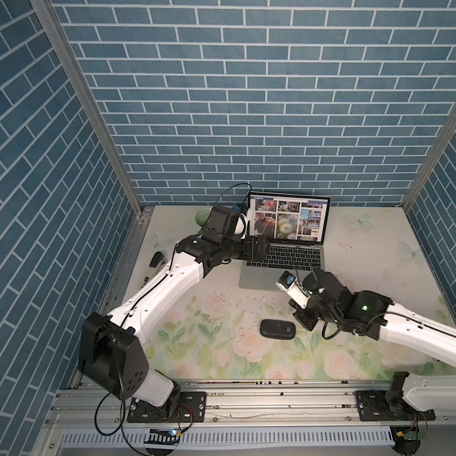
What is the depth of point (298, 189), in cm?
119.3
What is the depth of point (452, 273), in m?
0.98
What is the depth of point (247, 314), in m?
0.92
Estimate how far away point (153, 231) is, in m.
1.16
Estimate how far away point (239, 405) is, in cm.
76.4
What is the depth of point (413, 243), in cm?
113.5
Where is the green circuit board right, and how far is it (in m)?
(408, 433), 0.725 m
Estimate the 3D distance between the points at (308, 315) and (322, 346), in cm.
25.1
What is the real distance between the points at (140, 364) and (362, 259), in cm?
84.7
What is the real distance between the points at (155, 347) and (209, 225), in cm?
48.3
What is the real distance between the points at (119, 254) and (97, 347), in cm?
73.6
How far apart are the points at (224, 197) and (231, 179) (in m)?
0.11
